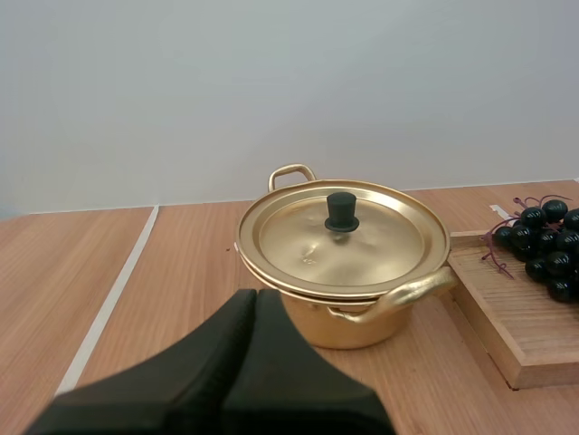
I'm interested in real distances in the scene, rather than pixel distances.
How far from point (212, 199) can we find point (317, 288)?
302 mm

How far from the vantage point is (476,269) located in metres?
0.337

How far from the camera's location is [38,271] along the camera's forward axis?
371 millimetres

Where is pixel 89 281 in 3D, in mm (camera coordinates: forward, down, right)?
(355, 70, -207)

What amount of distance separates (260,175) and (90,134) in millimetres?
217

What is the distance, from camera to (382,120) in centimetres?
45.5

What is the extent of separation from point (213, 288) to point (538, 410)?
0.875 ft

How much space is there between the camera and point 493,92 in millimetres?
447

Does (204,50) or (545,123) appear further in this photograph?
(545,123)

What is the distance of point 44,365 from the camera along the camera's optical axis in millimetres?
269

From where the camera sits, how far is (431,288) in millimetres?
205

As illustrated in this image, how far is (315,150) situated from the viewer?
46.9 centimetres

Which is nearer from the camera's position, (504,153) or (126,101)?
(126,101)

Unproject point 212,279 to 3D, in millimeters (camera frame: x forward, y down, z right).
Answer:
(352, 67, -81)

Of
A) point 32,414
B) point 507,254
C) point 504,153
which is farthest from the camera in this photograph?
point 504,153

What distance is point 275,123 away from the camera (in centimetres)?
44.7

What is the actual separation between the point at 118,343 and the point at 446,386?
253 mm
